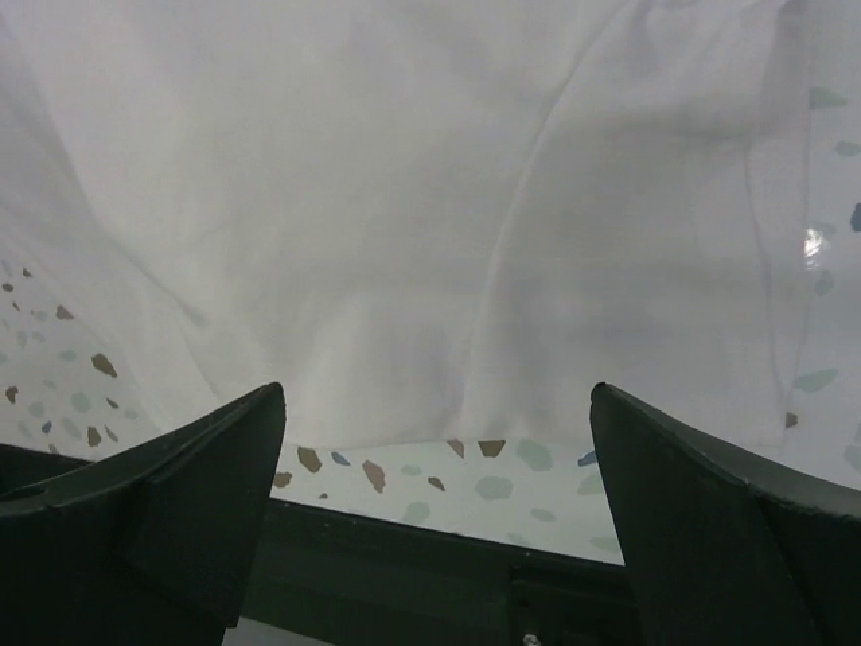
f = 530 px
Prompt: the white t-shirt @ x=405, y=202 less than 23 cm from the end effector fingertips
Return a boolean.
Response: True

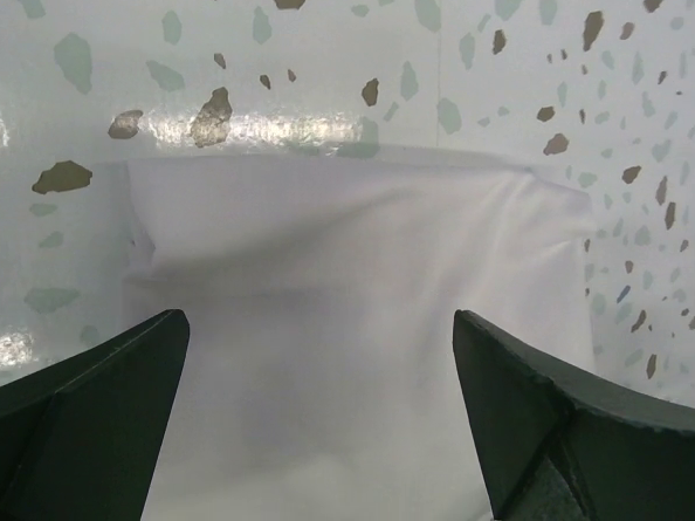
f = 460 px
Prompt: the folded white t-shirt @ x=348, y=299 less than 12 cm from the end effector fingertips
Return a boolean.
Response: True

